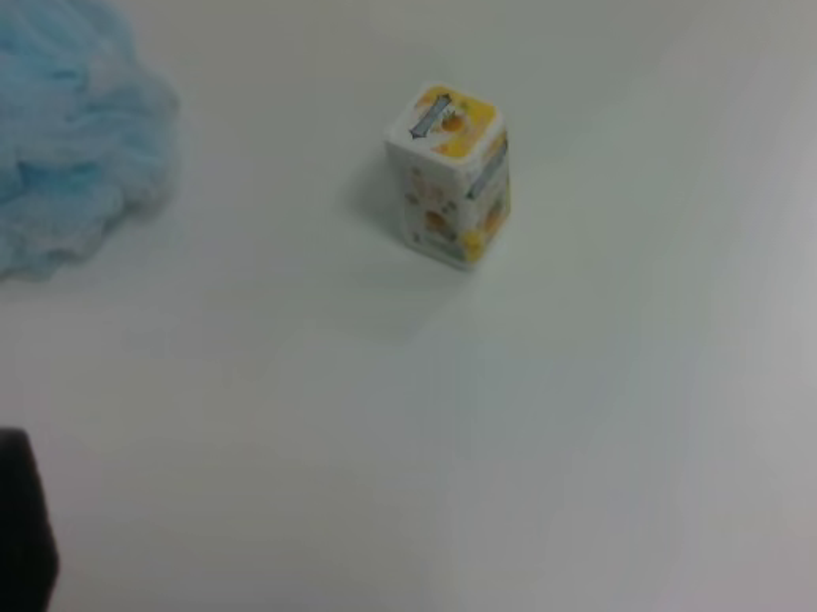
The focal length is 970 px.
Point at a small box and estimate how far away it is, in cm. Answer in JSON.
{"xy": [448, 144], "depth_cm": 39.1}
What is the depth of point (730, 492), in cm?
38.6
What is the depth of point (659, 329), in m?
0.431
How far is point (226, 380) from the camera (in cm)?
41.7
